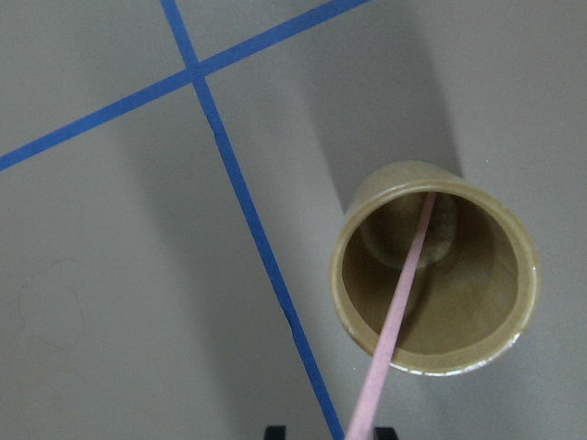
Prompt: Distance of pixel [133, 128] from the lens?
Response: Approximately 31.3 cm

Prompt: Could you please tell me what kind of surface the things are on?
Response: A plain grey surface with blue lines

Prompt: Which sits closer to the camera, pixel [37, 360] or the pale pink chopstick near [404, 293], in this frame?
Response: The pale pink chopstick near [404, 293]

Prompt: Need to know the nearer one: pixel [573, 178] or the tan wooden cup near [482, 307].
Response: The tan wooden cup near [482, 307]

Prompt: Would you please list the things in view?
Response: There is a tan cup, a long pink stick, blue lines on a grey surface, and the dark tips of what looks like a gripper.

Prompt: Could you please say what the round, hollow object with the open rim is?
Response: It is a tan cup.

